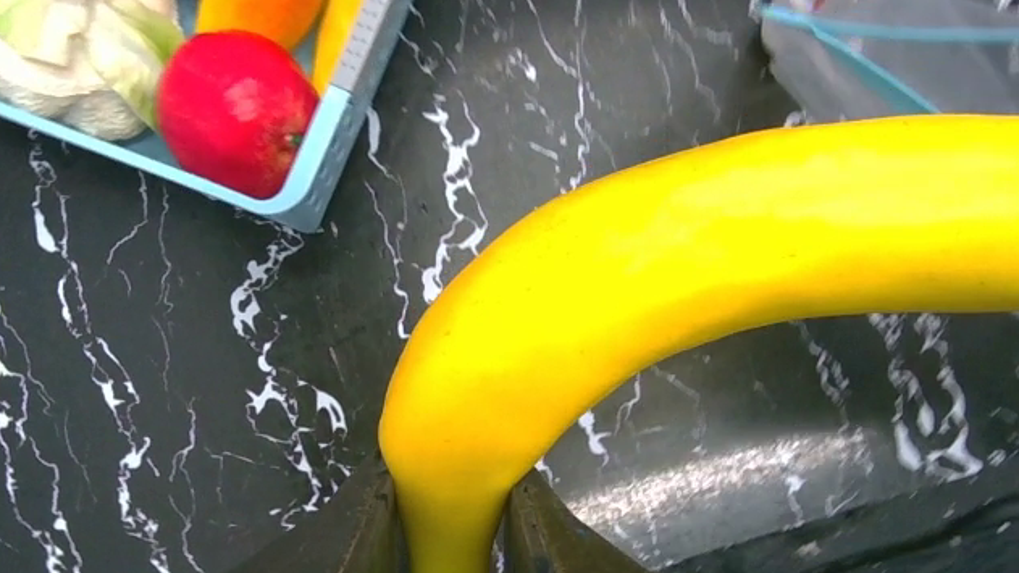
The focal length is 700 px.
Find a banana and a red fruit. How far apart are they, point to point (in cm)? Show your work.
Banana: pixel (901, 213), depth ≈ 9.7 cm
Red fruit: pixel (236, 92), depth ≈ 30.8 cm
Difference across the image ≈ 19.3 cm
Depth difference = 30.8 - 9.7 = 21.1 cm
Distance = √(difference across the image² + depth difference²) = √(19.3² + 21.1²) = 28.6 cm
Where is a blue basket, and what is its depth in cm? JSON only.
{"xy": [369, 42], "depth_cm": 30.7}
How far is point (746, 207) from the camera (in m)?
0.101
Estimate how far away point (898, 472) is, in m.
0.376
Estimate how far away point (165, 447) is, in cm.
39.2
